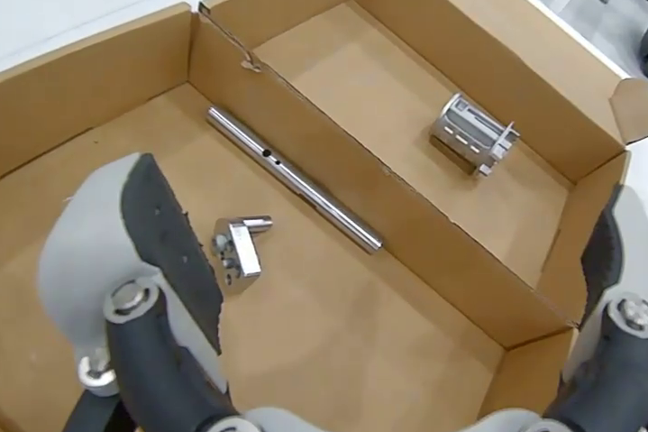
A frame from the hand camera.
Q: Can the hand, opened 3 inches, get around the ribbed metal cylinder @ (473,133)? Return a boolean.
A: True
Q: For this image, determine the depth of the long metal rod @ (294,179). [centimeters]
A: Somewhere near 29.5 centimeters.
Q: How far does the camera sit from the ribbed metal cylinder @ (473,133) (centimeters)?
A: Roughly 35.7 centimeters from the viewpoint.
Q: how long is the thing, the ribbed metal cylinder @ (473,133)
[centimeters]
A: Around 6.4 centimeters, longest side.
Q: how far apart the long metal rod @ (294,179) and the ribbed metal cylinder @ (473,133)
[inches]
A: Straight line: 6.0 inches.
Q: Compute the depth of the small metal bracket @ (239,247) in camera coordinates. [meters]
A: That's 0.239 meters.
